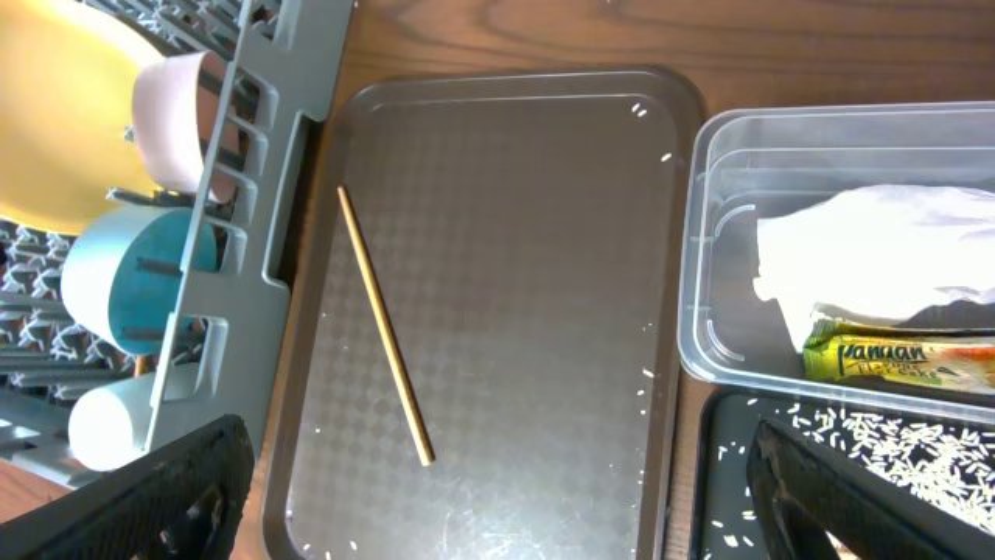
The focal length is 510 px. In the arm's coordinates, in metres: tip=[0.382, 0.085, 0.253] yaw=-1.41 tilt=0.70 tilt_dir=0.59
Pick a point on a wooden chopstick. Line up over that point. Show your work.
Wooden chopstick: at (412, 414)
Going straight down, the gripper lands at: (623, 403)
Gap right in the picture ≈ -0.154 m
Gap up in the picture ≈ -0.012 m
Picture right, in the arm's axes = (cos(yaw), sin(yaw)) = (cos(-1.41), sin(-1.41)) = (0.160, -0.987)
Picture up, in the arm's axes = (-sin(yaw), cos(yaw)) = (0.987, 0.160)
Move = gap right × picture right + gap up × picture up = -0.154 × (0.160, -0.987) + (-0.012) × (0.987, 0.160) = (-0.036, 0.150) m
Goal = tip + move = (0.382, 0.085) + (-0.036, 0.150) = (0.346, 0.235) m
Distance to move = √((-0.036)² + 0.150²) = 0.154 m
Already lined up (within 0.02 m)? 0.154 ≥ 0.02, so no
